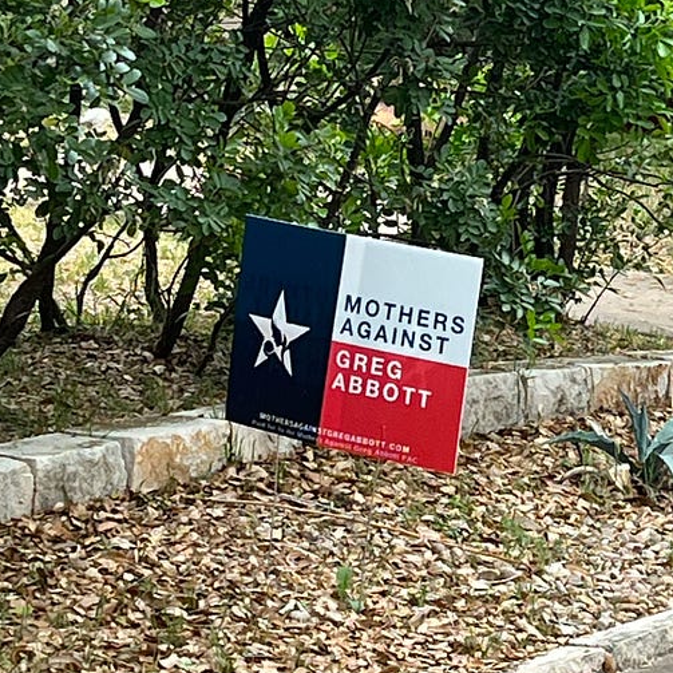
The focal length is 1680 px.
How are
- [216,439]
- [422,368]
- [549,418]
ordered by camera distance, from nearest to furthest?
[422,368]
[216,439]
[549,418]

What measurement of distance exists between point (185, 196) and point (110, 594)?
130 centimetres

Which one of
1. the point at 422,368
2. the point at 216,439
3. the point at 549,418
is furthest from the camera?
the point at 549,418

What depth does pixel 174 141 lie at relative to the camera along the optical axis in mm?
5556

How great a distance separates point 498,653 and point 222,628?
87 cm

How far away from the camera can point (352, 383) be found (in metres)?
5.15

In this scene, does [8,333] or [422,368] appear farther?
[8,333]

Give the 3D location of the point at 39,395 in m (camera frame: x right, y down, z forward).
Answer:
(-1.16, 0.23, 6.54)

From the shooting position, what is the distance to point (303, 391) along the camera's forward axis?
17.1 feet

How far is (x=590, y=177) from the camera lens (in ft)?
27.4

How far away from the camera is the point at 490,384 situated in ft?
23.5

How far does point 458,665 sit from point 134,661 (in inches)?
39.3

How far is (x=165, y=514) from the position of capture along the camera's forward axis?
563 centimetres

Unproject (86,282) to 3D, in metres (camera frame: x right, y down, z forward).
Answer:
(-1.04, -0.22, 7.00)

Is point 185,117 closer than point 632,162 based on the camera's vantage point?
Yes

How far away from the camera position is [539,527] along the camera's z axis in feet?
20.6

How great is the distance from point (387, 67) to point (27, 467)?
2.07 m

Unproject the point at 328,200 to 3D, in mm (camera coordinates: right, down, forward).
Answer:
(-33, -562, 6926)

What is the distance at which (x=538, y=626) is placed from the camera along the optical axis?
5.41m

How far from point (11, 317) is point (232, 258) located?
85cm

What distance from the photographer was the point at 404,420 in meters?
5.11

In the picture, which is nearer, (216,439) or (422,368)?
(422,368)

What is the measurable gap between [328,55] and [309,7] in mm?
563
